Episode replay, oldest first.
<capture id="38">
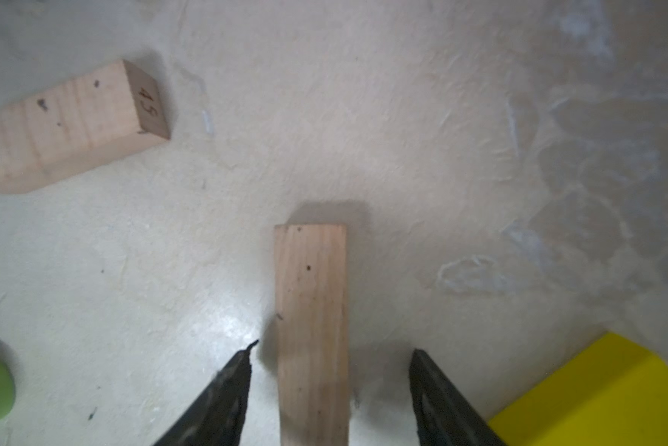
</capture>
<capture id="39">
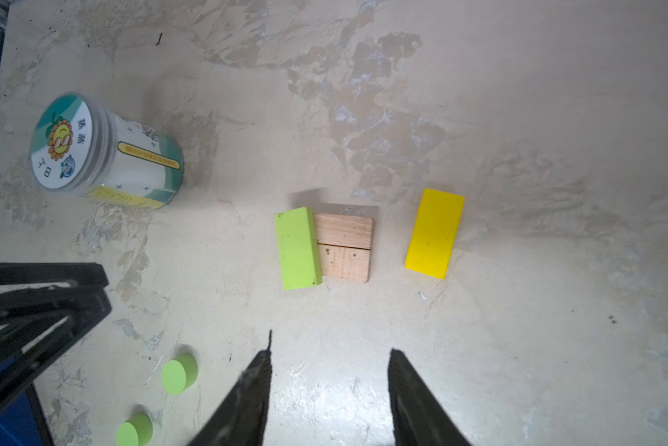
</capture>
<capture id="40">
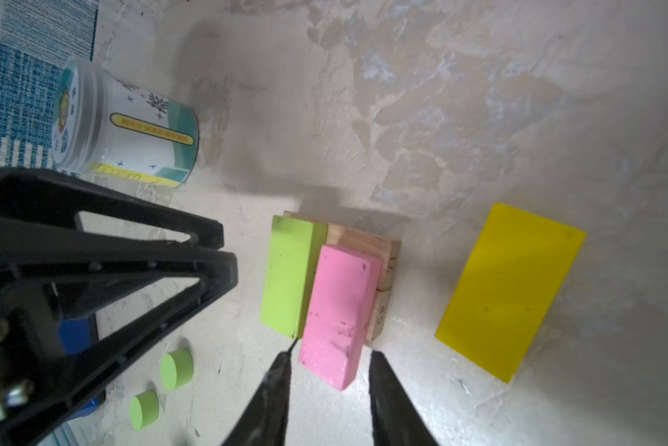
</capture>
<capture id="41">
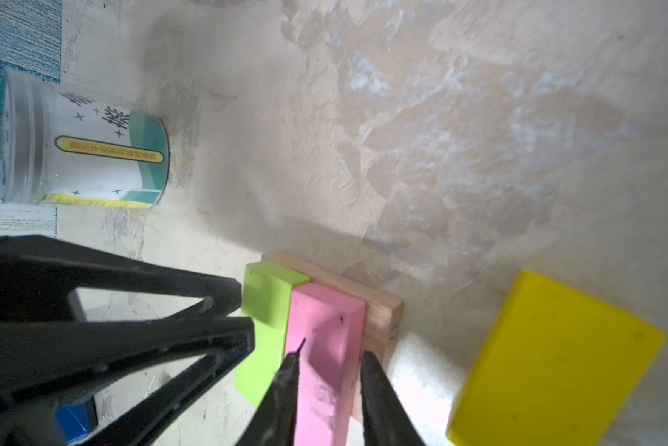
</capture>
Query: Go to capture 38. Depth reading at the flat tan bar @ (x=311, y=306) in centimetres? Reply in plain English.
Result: It's roughly 8.7 centimetres from the lens.
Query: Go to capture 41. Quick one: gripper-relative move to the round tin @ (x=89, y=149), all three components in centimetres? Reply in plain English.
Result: Travel 16.6 centimetres to the left, 5.0 centimetres up and 12.1 centimetres forward.
